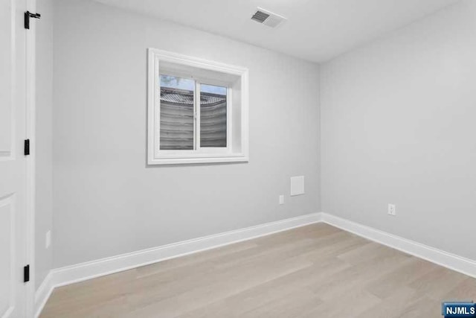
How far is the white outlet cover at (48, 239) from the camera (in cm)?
172.4
